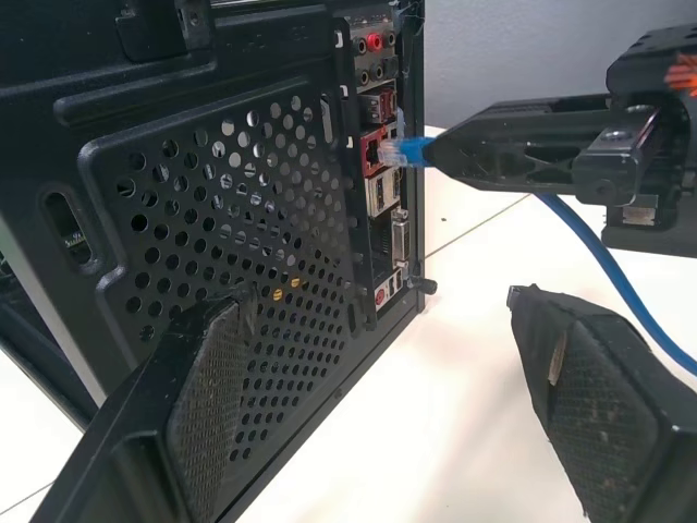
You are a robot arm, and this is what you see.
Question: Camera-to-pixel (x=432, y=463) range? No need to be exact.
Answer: Roughly 20 cm from the viewpoint.

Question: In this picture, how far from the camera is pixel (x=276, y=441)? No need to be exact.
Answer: It's about 19 cm away.

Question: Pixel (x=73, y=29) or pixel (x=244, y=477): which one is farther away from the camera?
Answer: My answer is pixel (x=244, y=477).

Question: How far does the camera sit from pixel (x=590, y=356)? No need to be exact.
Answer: The depth is 7 cm.

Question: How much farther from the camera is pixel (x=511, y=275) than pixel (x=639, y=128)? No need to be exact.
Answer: About 22 cm further away.

